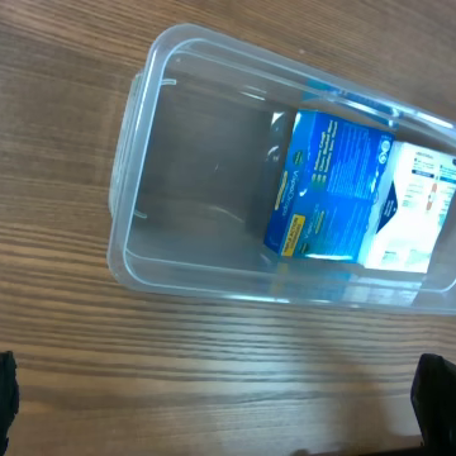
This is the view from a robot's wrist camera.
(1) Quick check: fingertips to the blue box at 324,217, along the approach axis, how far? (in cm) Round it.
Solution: 22 centimetres
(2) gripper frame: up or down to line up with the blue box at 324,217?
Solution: Down
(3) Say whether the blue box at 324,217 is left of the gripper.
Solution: No
